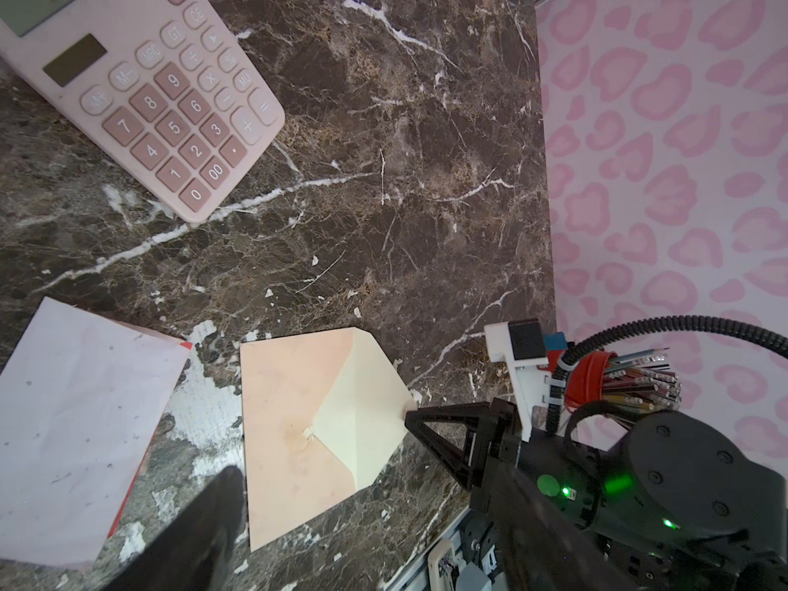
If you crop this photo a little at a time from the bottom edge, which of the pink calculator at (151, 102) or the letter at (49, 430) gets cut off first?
the letter
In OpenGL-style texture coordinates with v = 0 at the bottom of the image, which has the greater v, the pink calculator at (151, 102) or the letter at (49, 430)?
the pink calculator
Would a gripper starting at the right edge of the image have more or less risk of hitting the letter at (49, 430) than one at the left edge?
less
